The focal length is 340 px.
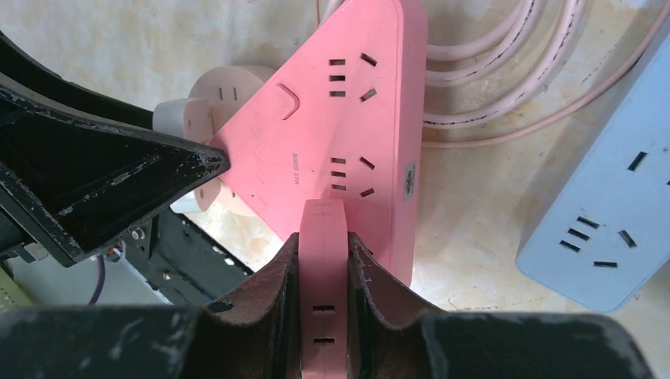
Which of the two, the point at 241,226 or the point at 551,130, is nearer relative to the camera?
the point at 551,130

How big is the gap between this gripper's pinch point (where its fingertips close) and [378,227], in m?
0.025

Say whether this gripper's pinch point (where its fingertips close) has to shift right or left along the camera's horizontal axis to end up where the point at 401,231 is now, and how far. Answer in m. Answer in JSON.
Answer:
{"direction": "right", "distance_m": 0.035}

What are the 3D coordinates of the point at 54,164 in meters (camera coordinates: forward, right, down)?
(0.138, -0.115, -0.011)

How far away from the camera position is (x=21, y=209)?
0.129 metres

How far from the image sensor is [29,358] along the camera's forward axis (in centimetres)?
3.1

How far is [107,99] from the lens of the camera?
195 mm

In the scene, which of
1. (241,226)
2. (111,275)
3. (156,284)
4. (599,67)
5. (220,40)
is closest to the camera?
(599,67)

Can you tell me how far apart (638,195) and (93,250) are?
226 mm

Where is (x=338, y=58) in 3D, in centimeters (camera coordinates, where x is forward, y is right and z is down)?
(14.1, 0.1, -5.5)

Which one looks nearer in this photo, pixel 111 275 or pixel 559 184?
pixel 559 184

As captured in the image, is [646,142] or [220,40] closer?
[646,142]

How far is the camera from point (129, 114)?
8.02 inches

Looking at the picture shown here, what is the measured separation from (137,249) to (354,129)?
1.101 ft

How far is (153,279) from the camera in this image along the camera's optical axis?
38.1cm

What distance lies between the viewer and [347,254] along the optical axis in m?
0.111

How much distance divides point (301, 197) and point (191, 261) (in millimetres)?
221

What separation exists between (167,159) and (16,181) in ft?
0.184

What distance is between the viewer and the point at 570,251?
0.144 metres

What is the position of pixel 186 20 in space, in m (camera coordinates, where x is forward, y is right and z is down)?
(0.253, -0.111, -0.128)

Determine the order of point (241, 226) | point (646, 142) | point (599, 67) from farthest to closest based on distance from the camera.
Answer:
point (241, 226)
point (599, 67)
point (646, 142)

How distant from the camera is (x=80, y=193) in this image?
0.480 ft

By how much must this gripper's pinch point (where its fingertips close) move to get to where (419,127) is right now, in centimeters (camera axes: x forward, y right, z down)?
(0.2, 4.1, -4.9)

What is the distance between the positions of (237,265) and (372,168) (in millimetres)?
205

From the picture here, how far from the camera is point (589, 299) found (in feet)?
0.479

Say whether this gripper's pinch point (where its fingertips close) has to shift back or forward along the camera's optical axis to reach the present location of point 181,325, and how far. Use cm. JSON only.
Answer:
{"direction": "back", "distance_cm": 11.6}

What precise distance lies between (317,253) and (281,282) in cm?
2.4
